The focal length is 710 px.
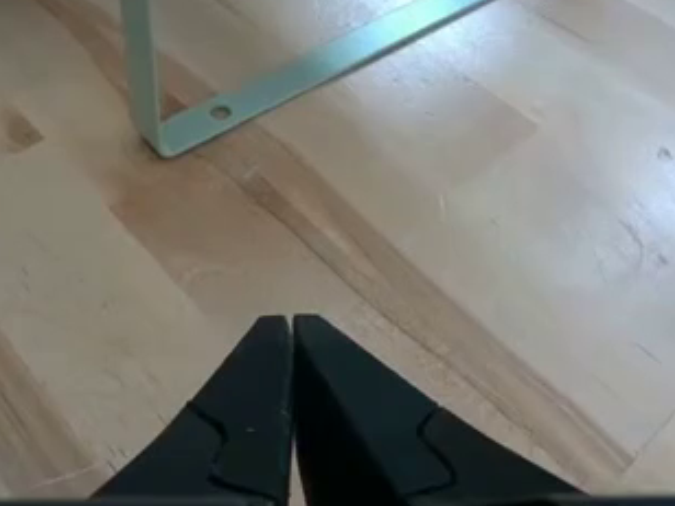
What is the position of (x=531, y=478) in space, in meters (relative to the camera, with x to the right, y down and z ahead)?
(0.016, 0.019, 0.065)

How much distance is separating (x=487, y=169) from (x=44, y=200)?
0.449 ft

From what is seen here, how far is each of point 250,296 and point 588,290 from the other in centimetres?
9.5

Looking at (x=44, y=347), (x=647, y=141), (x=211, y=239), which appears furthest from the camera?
(x=647, y=141)

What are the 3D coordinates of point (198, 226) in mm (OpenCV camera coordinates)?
(-41, -8, 203)

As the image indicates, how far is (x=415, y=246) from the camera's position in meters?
0.211

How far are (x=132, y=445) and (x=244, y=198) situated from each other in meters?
0.081

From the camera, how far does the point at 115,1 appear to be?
25.8cm

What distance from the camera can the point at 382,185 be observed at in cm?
22.3

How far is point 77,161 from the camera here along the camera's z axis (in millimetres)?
210

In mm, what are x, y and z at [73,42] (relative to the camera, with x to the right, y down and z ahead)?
(-94, -75, 241)

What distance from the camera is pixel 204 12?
0.260 meters

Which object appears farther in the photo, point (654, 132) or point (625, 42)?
point (625, 42)

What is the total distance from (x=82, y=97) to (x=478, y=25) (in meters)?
0.150

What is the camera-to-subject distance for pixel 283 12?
26.6cm

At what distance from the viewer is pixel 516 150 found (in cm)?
23.9

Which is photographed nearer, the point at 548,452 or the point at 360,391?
the point at 360,391

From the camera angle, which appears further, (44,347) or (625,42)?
(625,42)

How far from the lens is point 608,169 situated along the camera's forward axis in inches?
9.44

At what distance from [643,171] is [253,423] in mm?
204

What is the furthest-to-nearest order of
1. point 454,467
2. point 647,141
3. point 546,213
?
point 647,141 > point 546,213 > point 454,467

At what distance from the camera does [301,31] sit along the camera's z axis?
0.855 feet

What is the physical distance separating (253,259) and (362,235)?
33mm
